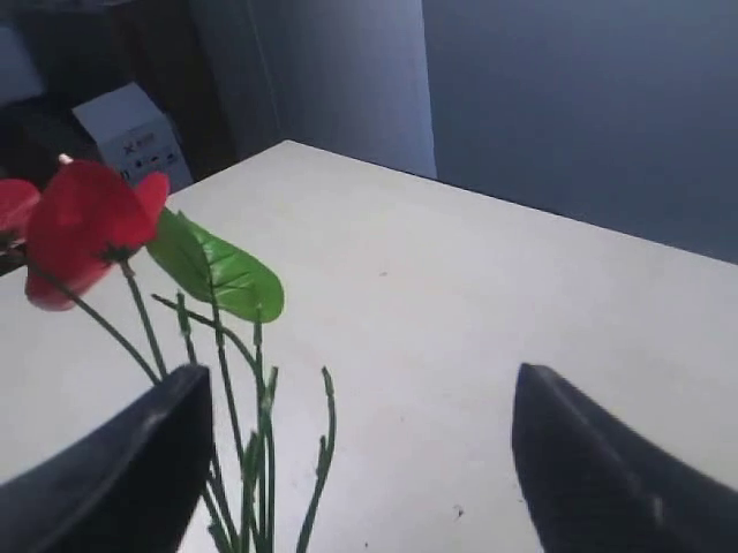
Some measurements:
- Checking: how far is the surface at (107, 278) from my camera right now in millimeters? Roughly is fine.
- roughly 657 millimeters
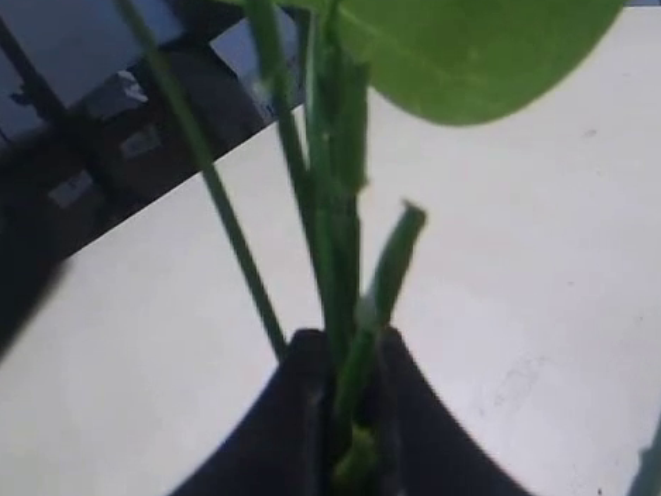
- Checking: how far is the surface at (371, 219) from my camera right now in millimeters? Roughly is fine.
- roughly 492 millimeters
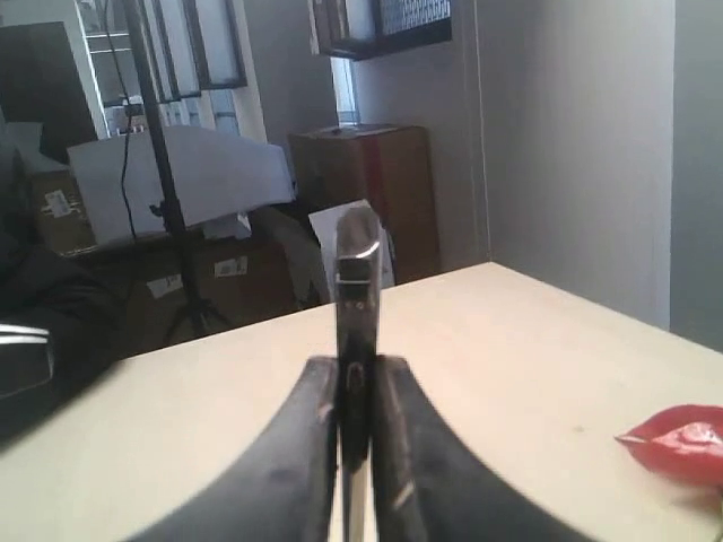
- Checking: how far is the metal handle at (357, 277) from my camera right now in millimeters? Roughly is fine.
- roughly 100 millimeters
